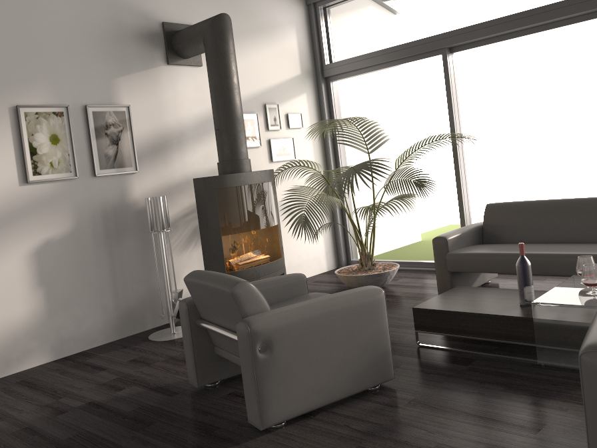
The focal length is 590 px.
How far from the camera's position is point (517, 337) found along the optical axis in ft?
10.9

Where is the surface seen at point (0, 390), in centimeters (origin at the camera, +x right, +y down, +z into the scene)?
(-196, 109, 402)

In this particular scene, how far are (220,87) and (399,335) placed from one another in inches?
99.4

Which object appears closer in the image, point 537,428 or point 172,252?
point 537,428

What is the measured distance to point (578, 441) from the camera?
2.39 metres

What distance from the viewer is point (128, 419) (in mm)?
3242

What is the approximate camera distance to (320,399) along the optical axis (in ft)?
9.70

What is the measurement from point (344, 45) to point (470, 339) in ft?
14.7

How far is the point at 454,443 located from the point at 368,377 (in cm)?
67

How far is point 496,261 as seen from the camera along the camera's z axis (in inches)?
172

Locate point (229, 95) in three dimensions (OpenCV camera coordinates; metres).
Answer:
(-0.59, -1.10, 5.01)

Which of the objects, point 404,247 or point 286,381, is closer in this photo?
point 286,381

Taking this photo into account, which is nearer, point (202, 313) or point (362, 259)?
point (202, 313)

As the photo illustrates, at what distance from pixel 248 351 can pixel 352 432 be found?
0.59 m

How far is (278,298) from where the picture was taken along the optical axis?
12.3ft

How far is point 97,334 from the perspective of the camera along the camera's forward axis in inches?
190

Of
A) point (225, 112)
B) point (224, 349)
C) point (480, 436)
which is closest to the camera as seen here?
point (480, 436)

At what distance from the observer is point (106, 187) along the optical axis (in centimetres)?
488

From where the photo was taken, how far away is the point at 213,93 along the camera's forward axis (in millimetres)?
5029

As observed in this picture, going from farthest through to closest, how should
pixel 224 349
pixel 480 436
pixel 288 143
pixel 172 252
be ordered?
pixel 288 143 > pixel 172 252 > pixel 224 349 > pixel 480 436

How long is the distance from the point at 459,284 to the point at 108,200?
116 inches

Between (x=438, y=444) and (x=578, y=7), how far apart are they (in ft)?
12.8

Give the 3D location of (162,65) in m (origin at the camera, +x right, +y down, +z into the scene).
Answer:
(-1.23, -1.43, 5.28)
